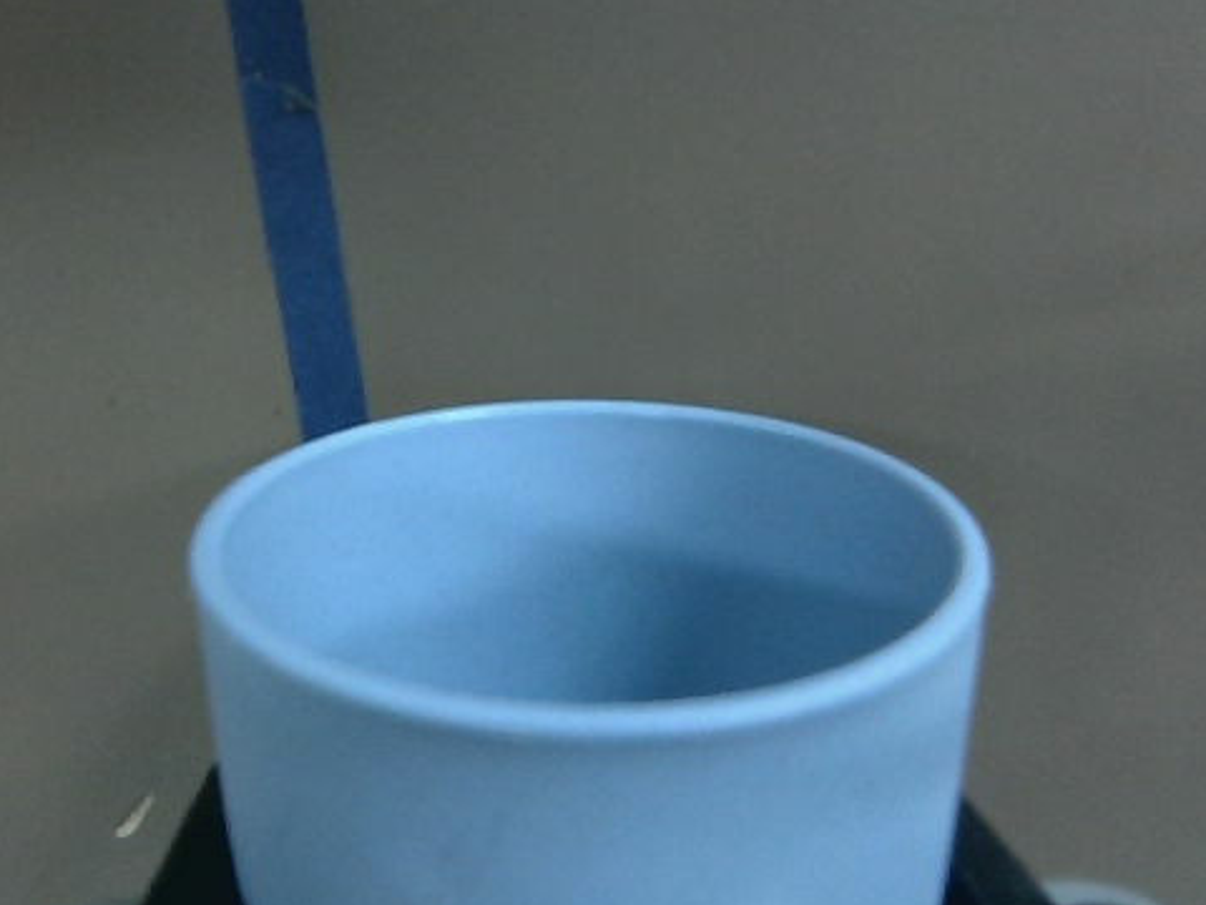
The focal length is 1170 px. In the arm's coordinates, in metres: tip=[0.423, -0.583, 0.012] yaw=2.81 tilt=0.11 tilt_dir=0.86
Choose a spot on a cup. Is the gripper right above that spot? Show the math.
Cup: pixel (591, 687)
Where the gripper would land: (561, 734)
Gap right in the picture ≈ 0.004 m
Gap up in the picture ≈ 0.013 m
Picture right, in the arm's axes = (cos(yaw), sin(yaw)) = (cos(2.81), sin(2.81)) = (-0.946, 0.326)
Picture up, in the arm's axes = (-sin(yaw), cos(yaw)) = (-0.326, -0.946)
Move = gap right * picture right + gap up * picture up = 0.004 * (-0.946, 0.326) + 0.013 * (-0.326, -0.946) = (-0.008, -0.011) m
Goal = tip + move = (0.423, -0.583) + (-0.008, -0.011) = (0.415, -0.594) m
Length of the move = sqrt((-0.008)^2 + (-0.011)^2) = 0.014 m
Lined up (within 0.02 m)? 0.014 < 0.02, so yes
